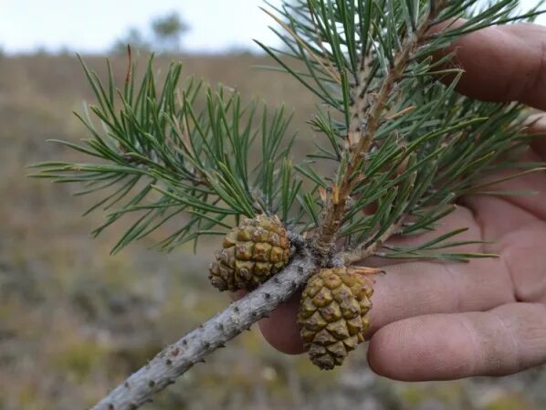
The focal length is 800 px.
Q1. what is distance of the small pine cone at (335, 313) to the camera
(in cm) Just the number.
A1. 21.5

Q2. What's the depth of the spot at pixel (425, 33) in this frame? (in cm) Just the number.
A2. 21.4

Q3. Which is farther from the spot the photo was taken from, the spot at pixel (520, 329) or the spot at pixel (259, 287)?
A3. spot at pixel (520, 329)

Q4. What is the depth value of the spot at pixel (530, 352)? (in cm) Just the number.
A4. 29.8

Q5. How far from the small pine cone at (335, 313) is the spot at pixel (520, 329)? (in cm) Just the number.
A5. 10.8

